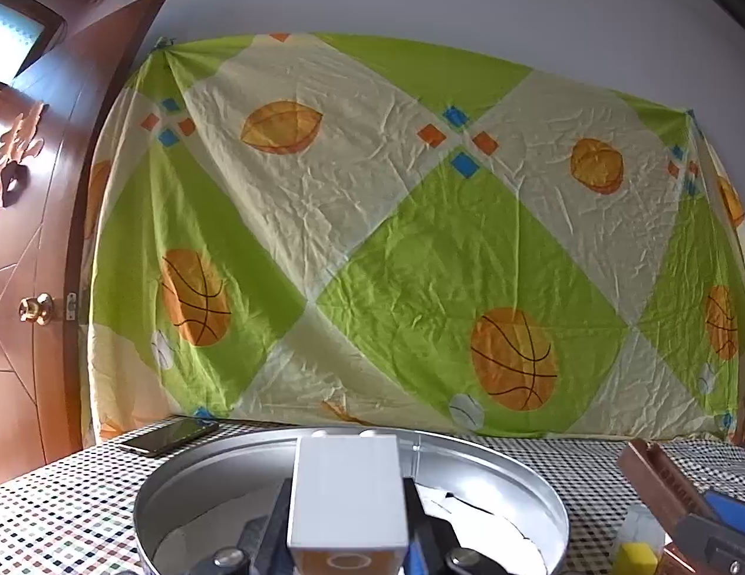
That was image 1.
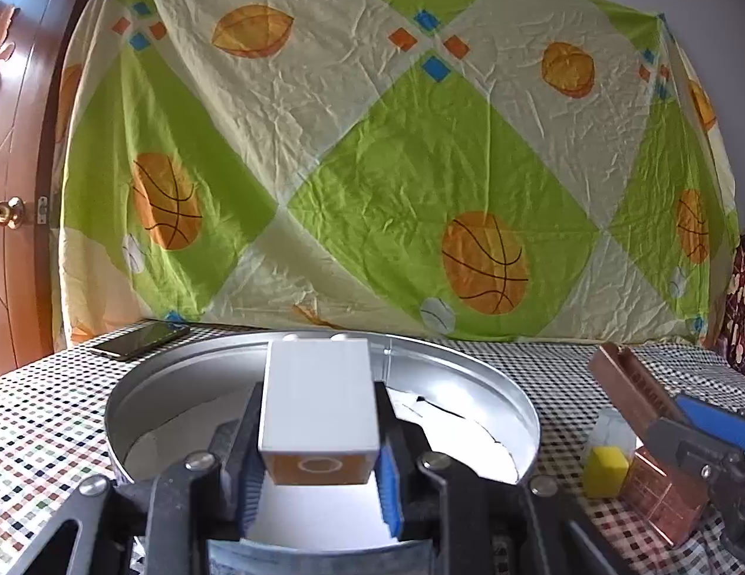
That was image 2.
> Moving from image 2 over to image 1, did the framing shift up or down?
Up
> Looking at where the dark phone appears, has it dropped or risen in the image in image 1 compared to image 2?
Dropped
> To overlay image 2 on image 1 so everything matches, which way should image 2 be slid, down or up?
Down
